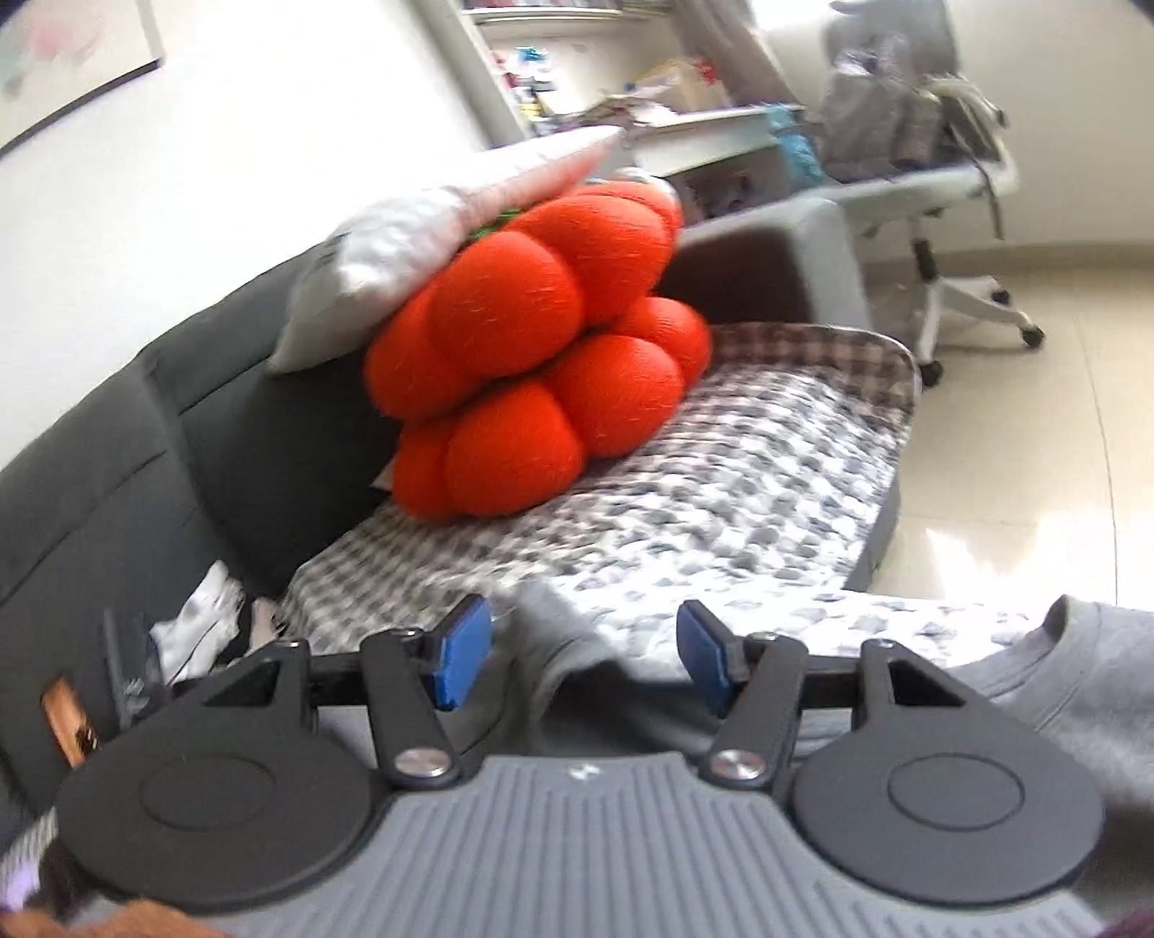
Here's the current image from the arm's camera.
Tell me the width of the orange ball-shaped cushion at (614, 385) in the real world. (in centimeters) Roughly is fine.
Roughly 11 centimeters.

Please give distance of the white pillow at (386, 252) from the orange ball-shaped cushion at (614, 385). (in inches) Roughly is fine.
I get 9 inches.

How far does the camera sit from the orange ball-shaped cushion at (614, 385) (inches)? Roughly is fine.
Close to 18 inches.

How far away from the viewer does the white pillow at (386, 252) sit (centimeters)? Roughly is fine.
About 40 centimeters.

